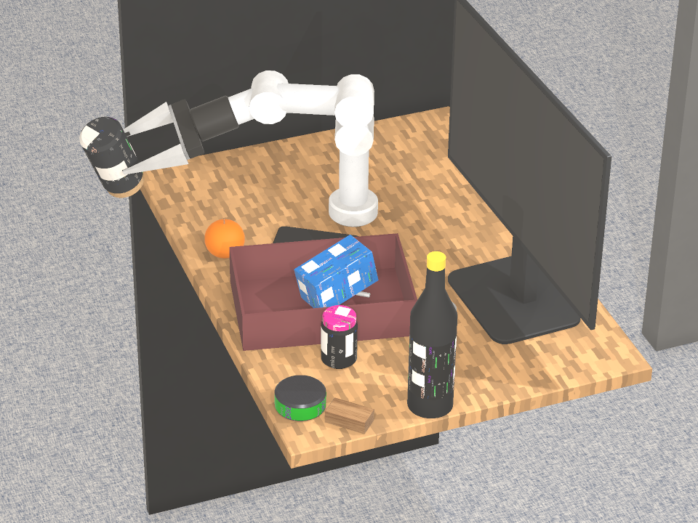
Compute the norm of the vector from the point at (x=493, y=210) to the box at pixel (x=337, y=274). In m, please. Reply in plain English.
Measured point to point, the point at (x=493, y=210) and the box at pixel (x=337, y=274) are 0.30 metres apart.
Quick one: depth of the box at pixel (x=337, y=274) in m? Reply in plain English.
Seen from the camera, the box at pixel (x=337, y=274) lies at a depth of 3.85 metres.
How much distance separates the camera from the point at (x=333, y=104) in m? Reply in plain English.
From the lens, the point at (x=333, y=104) is about 3.99 metres away.
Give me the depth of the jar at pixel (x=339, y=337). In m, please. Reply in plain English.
The camera sees the jar at pixel (x=339, y=337) at a depth of 3.73 metres.
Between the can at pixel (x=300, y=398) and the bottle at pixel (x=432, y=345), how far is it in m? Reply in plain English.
A straight line from the bottle at pixel (x=432, y=345) to the can at pixel (x=300, y=398) would be 0.24 metres long.
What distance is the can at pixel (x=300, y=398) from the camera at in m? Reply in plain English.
In this image, the depth of the can at pixel (x=300, y=398) is roughly 3.66 metres.
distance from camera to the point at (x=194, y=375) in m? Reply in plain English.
Along the camera's viewing axis, the point at (x=194, y=375) is 4.61 metres out.
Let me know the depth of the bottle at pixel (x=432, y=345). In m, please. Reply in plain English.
Relative to the camera, the bottle at pixel (x=432, y=345) sits at a depth of 3.59 metres.
